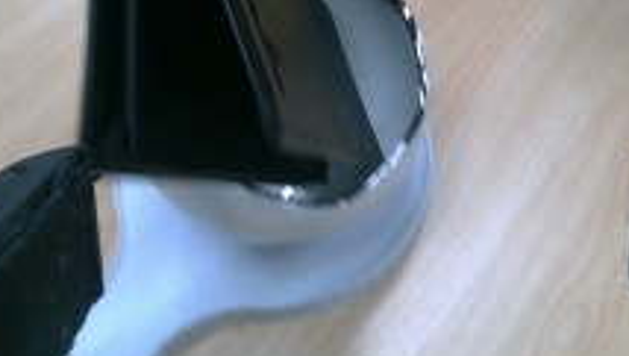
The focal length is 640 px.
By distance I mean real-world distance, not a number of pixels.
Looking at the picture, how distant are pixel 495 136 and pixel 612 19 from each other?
0.120 meters

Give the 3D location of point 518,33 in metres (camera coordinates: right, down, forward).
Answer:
(0.125, -0.089, 0.390)

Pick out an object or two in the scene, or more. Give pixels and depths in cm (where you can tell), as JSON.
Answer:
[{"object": "case", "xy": [189, 19]}, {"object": "shiny-rimmed cup", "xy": [395, 169], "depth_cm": 26.4}]

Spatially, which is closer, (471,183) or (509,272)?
(509,272)

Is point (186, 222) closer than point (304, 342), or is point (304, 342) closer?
point (304, 342)

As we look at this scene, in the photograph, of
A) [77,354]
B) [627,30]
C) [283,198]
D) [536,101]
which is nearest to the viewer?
[283,198]

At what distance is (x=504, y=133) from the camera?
0.350 metres

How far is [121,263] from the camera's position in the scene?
0.314 meters

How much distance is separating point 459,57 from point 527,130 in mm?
64

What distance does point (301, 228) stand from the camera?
26.2cm

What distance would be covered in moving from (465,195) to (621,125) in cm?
9.8

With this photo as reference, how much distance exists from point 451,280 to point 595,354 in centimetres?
6.7

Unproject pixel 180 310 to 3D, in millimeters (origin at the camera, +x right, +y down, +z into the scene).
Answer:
(-62, 61, 297)

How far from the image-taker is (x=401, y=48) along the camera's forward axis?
0.289 m

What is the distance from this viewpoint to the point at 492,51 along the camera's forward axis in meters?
0.384

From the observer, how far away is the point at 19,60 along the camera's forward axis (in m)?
0.416

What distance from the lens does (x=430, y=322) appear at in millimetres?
296

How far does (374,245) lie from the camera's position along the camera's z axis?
306mm
